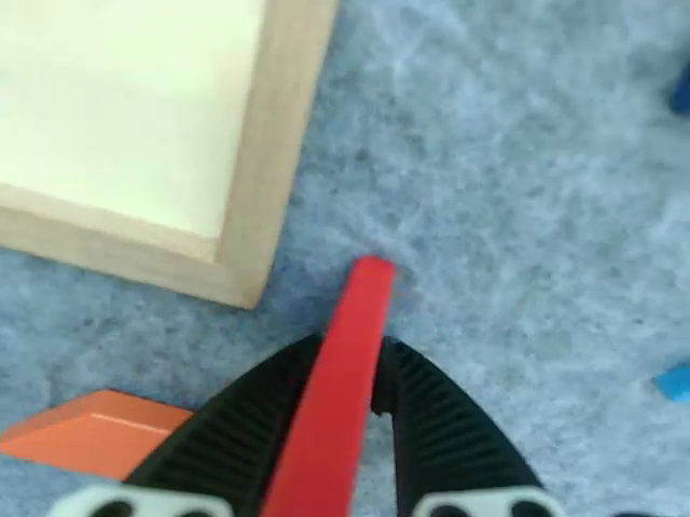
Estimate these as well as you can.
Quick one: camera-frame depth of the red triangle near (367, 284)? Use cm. 9.2
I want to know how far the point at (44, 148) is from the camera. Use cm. 9.1
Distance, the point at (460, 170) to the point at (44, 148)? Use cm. 7.9
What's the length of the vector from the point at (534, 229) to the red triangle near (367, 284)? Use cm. 3.6
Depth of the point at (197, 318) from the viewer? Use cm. 11.5
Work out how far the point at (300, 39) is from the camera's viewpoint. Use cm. 7.5
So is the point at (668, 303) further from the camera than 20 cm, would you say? no
